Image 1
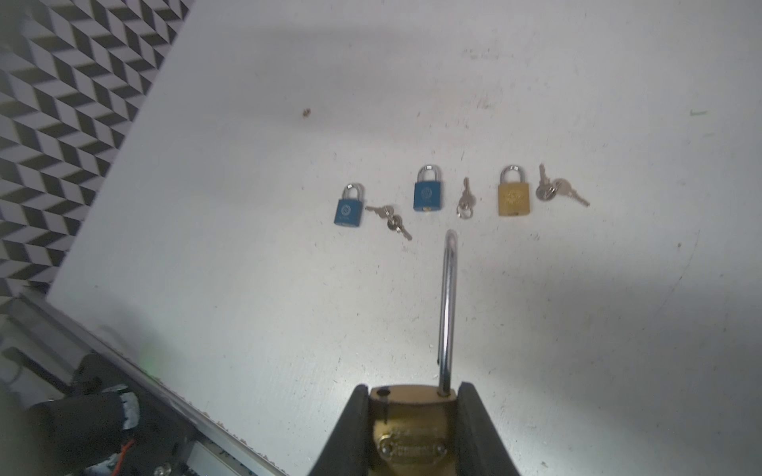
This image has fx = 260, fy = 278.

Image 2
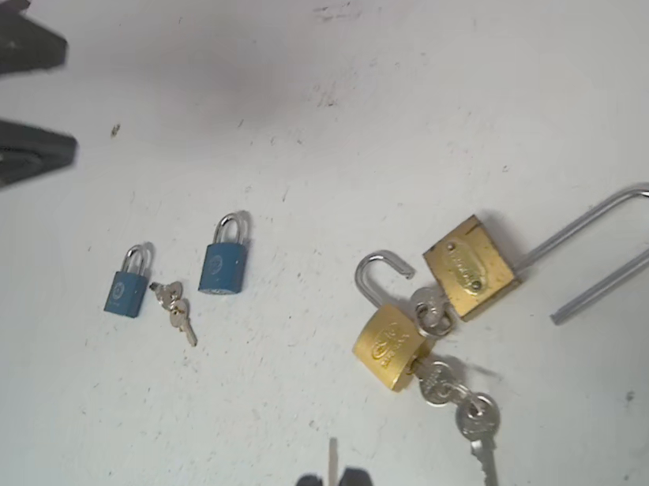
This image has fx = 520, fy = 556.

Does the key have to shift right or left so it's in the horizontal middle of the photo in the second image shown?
left
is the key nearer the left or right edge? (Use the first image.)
right
